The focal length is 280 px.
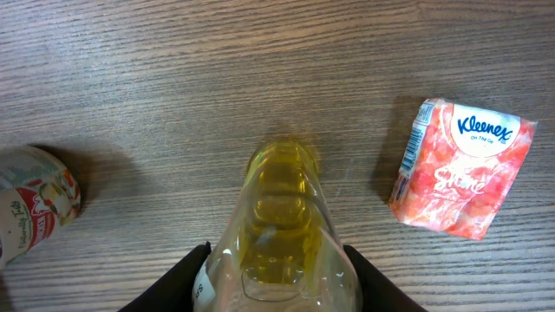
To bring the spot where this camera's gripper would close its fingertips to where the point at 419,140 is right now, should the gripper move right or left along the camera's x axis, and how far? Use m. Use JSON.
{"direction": "right", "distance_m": 0.083}

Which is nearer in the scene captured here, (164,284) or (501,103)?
(164,284)

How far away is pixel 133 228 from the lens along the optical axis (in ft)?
0.672

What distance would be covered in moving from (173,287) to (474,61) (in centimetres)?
19.2

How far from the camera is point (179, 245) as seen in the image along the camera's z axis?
0.207 m

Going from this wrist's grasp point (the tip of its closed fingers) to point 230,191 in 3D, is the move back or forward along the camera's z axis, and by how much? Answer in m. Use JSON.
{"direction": "forward", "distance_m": 0.098}

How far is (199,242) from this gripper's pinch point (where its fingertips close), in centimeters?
12.6

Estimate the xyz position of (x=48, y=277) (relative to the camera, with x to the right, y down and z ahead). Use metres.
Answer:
(-0.179, 0.097, 0.221)

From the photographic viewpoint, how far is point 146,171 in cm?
19.3

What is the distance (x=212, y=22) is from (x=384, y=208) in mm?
162

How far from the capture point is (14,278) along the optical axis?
8.78 inches

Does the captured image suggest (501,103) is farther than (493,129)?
Yes

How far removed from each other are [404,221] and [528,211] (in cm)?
9.5

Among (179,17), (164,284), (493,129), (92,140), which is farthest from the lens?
(92,140)

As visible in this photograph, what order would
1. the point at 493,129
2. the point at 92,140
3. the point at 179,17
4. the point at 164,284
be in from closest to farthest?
the point at 164,284 < the point at 493,129 < the point at 179,17 < the point at 92,140

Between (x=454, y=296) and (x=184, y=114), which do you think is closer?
(x=184, y=114)

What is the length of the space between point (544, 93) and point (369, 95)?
102mm

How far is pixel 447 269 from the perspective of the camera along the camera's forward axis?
199 mm

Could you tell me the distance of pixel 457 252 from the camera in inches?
7.69

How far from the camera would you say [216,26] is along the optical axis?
167mm

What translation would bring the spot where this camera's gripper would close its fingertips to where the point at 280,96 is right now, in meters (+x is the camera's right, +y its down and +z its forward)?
(0.004, -0.071, 0.080)

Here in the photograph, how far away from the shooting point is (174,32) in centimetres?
16.9

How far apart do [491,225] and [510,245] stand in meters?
0.021

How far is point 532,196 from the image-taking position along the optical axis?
0.597 ft

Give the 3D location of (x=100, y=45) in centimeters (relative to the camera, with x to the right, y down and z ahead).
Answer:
(-10.8, -6.8, 17.3)

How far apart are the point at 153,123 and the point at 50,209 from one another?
80mm

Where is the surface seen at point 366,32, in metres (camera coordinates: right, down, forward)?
(0.053, -0.072, 0.163)
